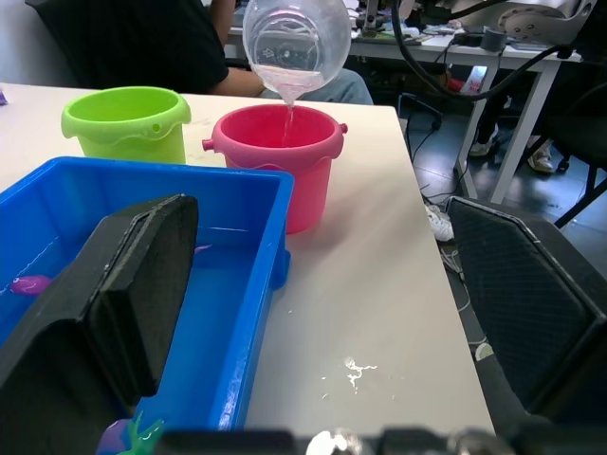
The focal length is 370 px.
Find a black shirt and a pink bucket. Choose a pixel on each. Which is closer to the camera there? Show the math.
Black shirt: at (161, 43), depth: about 84.5 cm
Pink bucket: at (308, 155), depth: about 29.2 cm
Comparison: 29.2 < 84.5
Closer to the camera: pink bucket
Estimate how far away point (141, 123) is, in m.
0.321
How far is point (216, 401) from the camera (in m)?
0.142
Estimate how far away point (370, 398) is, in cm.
22.0
